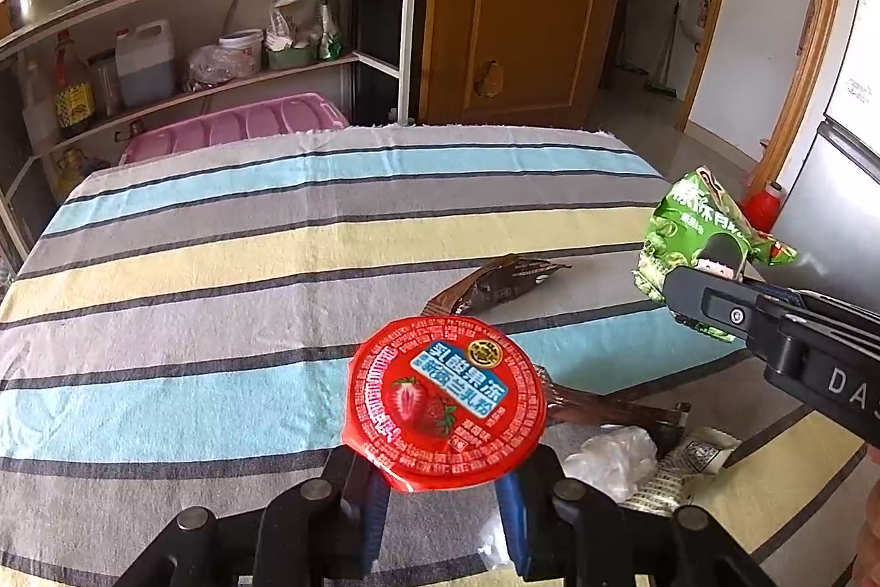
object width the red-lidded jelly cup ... 0.04 m
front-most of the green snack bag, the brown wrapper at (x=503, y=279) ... The green snack bag
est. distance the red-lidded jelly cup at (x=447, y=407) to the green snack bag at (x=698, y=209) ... 0.13 m
